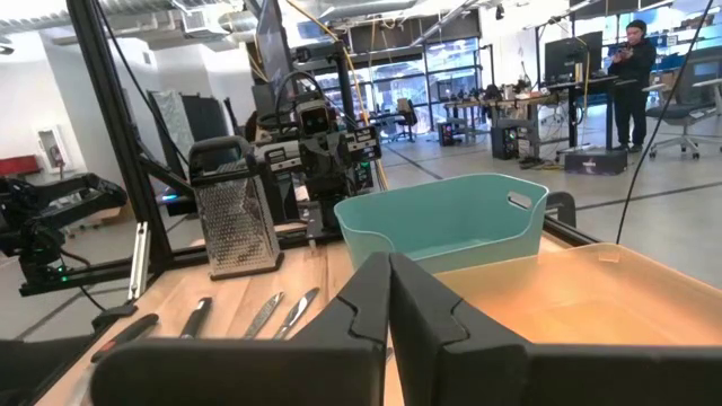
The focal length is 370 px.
**Question:** What's the camera's distance to the point at 25,167?
**Answer:** 382 centimeters

**Question:** What's the camera's distance to the point at 658,224?
**Answer:** 243 centimeters

**Question:** What's the camera's distance to the point at 160,24?
**Answer:** 419 centimeters

**Question:** What's the camera's distance to the point at 163,314?
**Answer:** 55 centimeters

**Question:** What's the camera's distance to the point at 601,208?
**Answer:** 283 centimeters

